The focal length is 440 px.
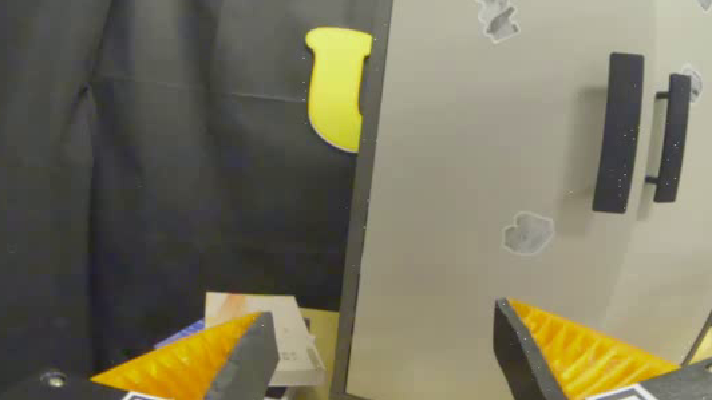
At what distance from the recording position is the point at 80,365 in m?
0.90

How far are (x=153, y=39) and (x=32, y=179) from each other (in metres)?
0.48

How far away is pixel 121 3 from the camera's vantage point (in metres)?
0.83

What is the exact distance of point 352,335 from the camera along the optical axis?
1.618ft

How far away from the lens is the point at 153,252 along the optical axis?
0.99 metres

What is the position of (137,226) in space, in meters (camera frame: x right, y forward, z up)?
(-0.537, 0.970, -0.104)

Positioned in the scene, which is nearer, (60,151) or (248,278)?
(60,151)

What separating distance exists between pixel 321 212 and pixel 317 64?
1.344 ft

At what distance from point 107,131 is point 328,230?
612mm

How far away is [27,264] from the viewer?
733 mm

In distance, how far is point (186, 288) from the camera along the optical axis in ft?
3.40

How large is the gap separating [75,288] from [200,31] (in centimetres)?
80.6

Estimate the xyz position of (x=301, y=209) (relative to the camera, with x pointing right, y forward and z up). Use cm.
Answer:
(-13.3, 105.2, -2.9)

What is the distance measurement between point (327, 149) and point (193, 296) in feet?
1.85

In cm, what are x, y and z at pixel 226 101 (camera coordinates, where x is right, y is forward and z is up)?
(-30.9, 95.3, 25.4)

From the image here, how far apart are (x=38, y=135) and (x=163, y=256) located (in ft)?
1.47

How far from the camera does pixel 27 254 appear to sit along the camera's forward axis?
0.73 meters

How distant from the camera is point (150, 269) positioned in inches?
39.49

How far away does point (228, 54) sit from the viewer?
92.7cm
